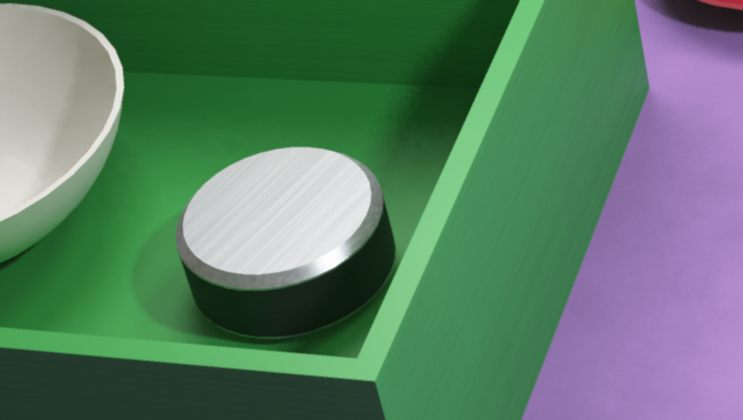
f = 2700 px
- the can at (286, 242) z distance from camera: 42 inches
- the point at (453, 358) z distance from camera: 37 inches
- the point at (263, 369) z distance from camera: 35 inches
- the point at (548, 411) z distance from camera: 40 inches
- the point at (133, 181) z distance from camera: 46 inches
